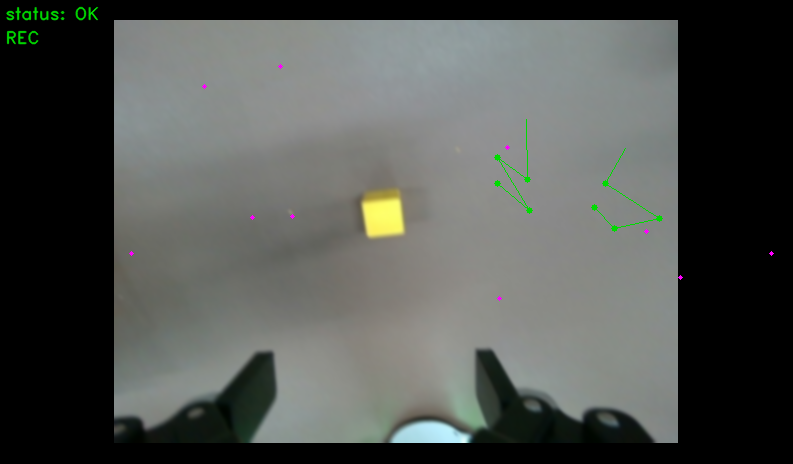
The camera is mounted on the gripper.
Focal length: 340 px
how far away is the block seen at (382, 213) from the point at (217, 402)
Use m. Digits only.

0.337

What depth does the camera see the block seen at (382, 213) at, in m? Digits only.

0.438

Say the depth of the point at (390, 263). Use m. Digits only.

0.521

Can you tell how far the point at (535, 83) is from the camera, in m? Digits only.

0.423

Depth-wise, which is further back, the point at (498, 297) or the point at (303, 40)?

point at (498, 297)

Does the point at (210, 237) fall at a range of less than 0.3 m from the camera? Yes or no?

no

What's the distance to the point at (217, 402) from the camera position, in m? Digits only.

0.115

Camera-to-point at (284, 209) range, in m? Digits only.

0.485

